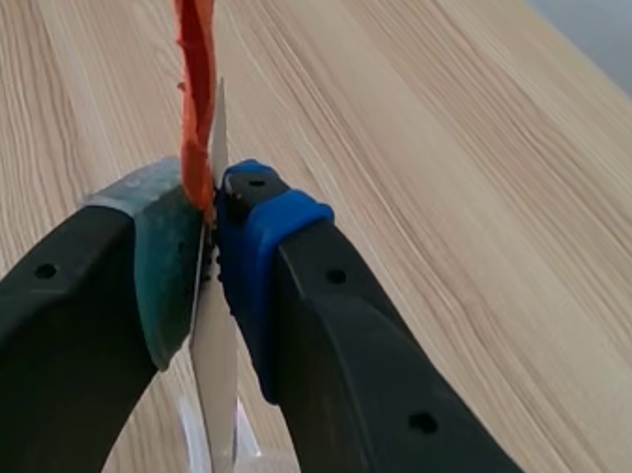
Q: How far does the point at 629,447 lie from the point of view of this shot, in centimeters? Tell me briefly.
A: About 41.7 cm.
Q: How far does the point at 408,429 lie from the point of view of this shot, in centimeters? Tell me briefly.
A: About 6.8 cm.
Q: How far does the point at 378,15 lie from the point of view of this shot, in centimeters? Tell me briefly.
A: About 63.2 cm.
